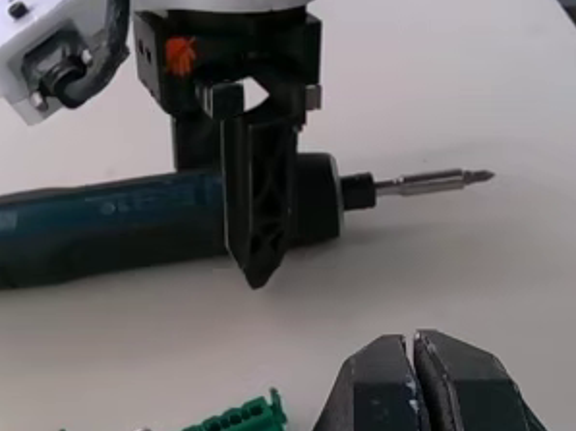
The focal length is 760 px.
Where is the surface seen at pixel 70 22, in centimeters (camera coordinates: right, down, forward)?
(-6.9, -6.1, 25.5)

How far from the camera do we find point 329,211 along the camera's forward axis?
0.308 metres

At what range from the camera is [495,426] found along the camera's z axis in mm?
69

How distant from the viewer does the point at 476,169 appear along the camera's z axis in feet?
1.186

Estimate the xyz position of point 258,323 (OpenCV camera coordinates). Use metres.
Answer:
(-0.011, 0.042, 0.291)

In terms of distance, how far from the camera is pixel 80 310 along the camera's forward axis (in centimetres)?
31.3

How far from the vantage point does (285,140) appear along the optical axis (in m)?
0.266

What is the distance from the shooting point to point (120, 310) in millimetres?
309

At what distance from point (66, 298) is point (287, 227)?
0.102 metres

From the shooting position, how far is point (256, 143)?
26.2 cm

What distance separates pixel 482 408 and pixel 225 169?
0.208 m

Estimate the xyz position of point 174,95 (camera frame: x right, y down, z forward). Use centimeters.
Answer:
(-3.7, -3.9, 26.1)

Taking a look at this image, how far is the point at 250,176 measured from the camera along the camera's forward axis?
10.53 inches

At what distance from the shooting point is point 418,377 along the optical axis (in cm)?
8.2
